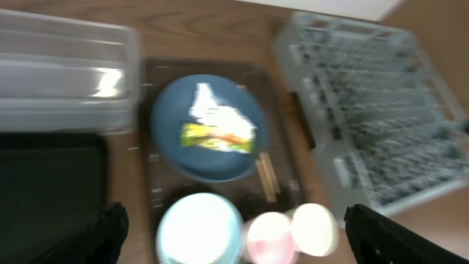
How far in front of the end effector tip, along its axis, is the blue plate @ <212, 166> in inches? Roughly 11.3 inches.
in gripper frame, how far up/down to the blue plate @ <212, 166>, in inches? Down 6.7 inches.
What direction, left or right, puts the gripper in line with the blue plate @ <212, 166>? Left.
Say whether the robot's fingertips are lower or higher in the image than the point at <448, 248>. Higher.
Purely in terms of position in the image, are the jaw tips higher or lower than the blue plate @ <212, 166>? Lower.
